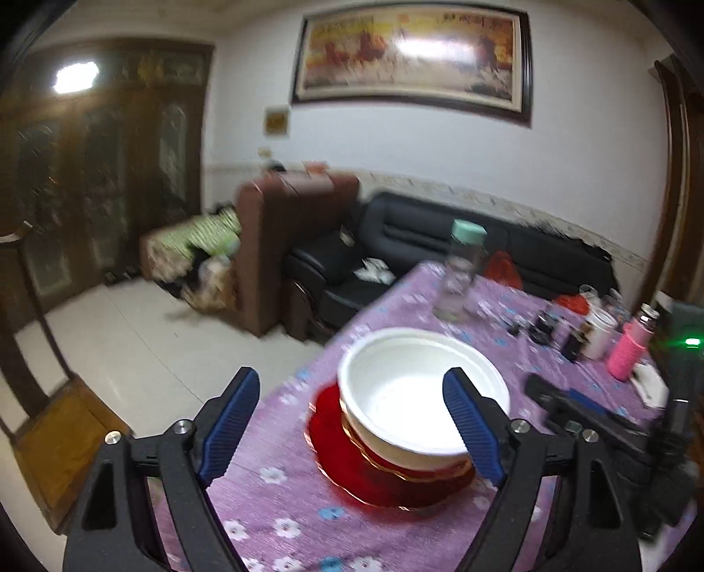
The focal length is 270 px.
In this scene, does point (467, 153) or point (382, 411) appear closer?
point (382, 411)

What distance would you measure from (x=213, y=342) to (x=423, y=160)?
1.871 meters

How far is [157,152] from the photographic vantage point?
2.055 meters

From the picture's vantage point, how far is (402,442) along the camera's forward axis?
16.2 centimetres

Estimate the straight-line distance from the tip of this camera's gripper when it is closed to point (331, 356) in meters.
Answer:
0.302

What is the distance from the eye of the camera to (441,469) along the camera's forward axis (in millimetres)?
189

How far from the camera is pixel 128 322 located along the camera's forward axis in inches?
59.63

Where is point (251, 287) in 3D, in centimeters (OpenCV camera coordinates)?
(-56.2, -5.1, 144.1)

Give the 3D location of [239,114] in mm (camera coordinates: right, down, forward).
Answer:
(-1202, -1944, 2231)

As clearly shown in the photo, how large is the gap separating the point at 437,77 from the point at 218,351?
7.689 ft

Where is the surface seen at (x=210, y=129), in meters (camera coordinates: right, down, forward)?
(-1.687, -1.995, 2.460)

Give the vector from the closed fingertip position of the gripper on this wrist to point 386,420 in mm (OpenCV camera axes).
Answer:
(34, 83, 106)

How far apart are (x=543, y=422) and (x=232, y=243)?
1776 mm

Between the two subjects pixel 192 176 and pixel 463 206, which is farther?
pixel 192 176

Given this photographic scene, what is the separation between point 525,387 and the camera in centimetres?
17.8

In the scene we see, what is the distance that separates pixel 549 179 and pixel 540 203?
0.189 metres

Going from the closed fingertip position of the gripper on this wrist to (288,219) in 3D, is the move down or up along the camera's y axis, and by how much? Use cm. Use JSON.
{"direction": "up", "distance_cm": 45.2}

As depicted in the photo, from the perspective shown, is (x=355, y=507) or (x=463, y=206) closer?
(x=355, y=507)

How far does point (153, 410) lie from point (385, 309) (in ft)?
4.159

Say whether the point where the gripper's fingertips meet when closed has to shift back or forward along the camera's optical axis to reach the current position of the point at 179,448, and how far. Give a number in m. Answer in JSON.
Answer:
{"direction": "back", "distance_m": 0.068}

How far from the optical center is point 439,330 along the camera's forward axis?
1.738ft

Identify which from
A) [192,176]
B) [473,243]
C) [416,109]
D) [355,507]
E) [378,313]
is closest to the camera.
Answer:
[355,507]

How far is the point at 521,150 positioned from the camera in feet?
4.425

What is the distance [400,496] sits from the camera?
19.5 centimetres

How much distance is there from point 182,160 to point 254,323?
2357 millimetres

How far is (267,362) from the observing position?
57.01 inches

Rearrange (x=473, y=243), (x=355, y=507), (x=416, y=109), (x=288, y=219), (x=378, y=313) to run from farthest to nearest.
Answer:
(x=416, y=109) → (x=288, y=219) → (x=378, y=313) → (x=473, y=243) → (x=355, y=507)
